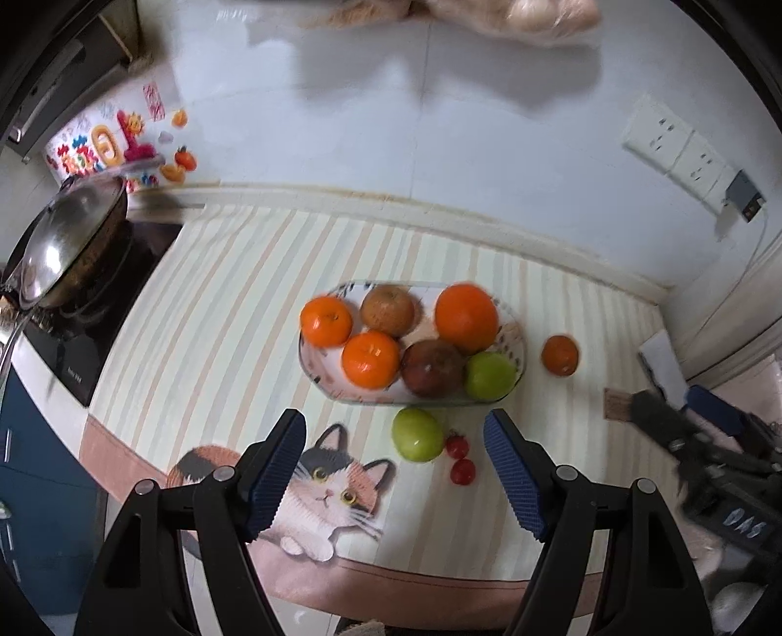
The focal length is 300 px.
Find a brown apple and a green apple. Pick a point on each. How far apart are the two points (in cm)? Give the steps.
Brown apple: pixel (433, 365), depth ≈ 29.6 cm
Green apple: pixel (416, 433), depth ≈ 28.1 cm
Offset in the image plane ≈ 6.8 cm
Depth offset = 29.6 - 28.1 = 1.5 cm
Straight-line distance = √(offset in the image plane² + depth offset²) = √(6.8² + 1.5²) = 7.0 cm
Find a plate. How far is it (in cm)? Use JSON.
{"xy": [321, 365], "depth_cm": 34.2}
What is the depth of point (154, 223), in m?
0.477
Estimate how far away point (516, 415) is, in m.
0.341
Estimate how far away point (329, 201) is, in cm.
46.0
